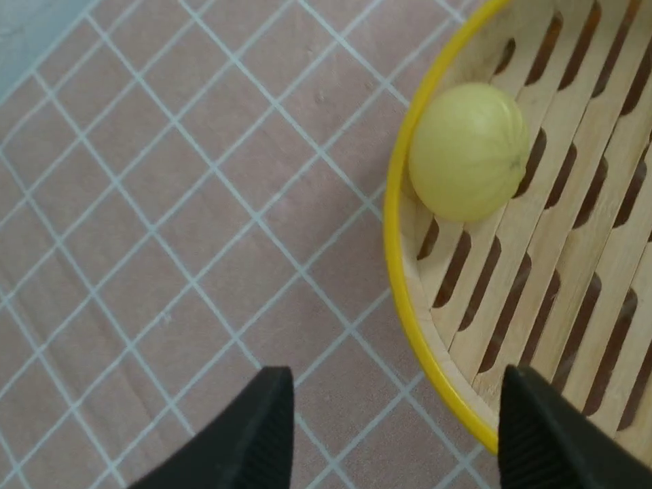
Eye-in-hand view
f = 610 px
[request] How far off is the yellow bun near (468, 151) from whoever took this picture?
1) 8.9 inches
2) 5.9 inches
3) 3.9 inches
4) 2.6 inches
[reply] 1)
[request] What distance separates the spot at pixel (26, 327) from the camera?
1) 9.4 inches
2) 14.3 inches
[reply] 2)
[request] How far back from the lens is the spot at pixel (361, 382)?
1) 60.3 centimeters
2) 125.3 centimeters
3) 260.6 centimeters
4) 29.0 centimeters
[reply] 4)
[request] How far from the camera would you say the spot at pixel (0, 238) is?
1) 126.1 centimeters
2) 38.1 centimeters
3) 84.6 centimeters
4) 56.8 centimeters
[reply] 2)
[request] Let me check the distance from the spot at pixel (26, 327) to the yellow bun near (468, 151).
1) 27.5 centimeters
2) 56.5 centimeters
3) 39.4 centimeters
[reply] 1)
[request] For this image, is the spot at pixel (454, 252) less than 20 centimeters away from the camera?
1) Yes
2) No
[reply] 2)
